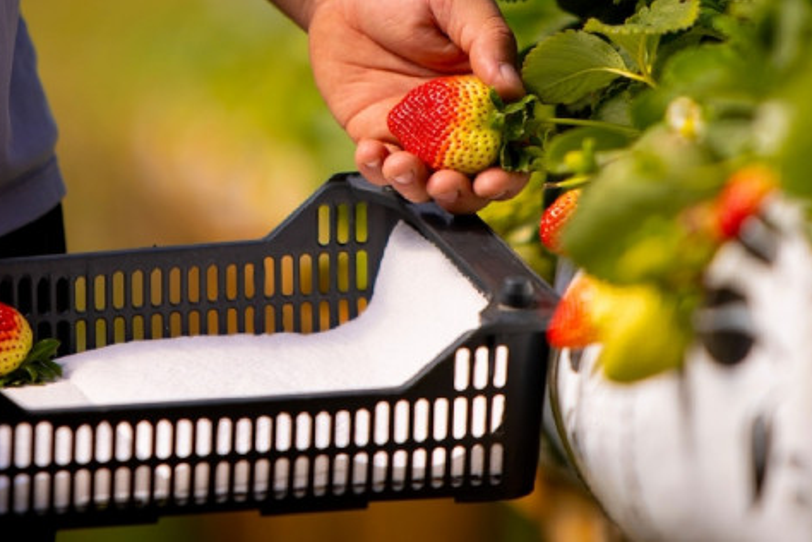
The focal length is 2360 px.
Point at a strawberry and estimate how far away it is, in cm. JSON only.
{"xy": [459, 124], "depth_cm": 114.8}
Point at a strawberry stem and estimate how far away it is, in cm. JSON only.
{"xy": [590, 124], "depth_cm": 107.7}
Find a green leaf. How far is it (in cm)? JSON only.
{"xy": [571, 67], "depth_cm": 113.1}
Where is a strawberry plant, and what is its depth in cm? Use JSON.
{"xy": [701, 48], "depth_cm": 98.4}
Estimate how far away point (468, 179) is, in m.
1.152
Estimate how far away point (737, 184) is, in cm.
89.0
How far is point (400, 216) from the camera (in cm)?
120.4
